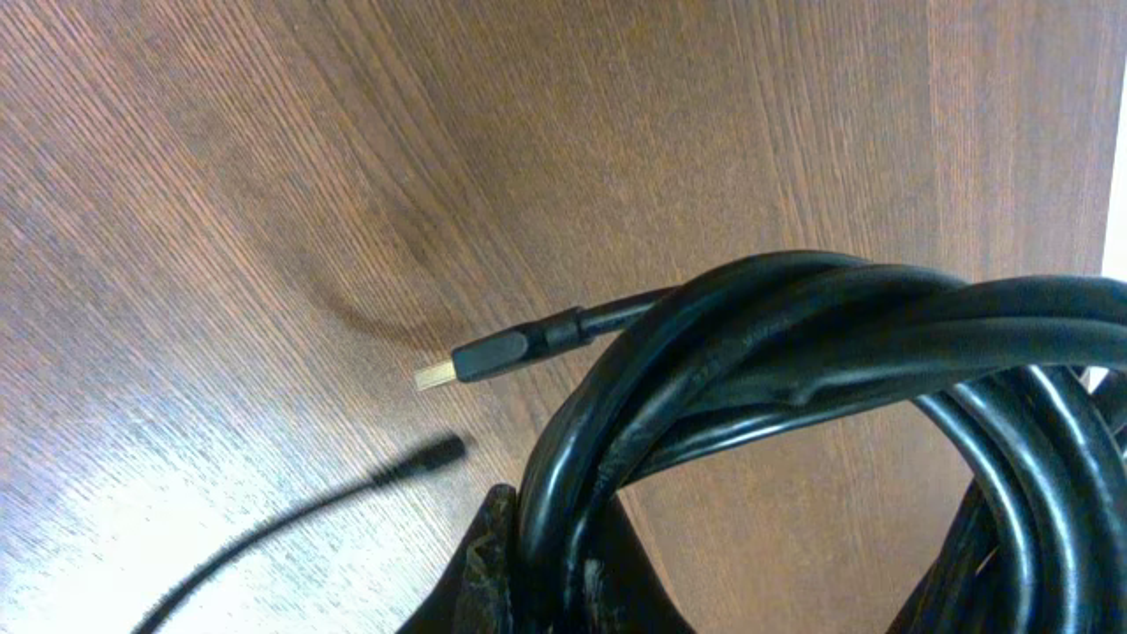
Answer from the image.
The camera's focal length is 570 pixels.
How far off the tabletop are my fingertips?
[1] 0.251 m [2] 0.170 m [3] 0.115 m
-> 2
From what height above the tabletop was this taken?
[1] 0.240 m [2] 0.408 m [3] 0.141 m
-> 1
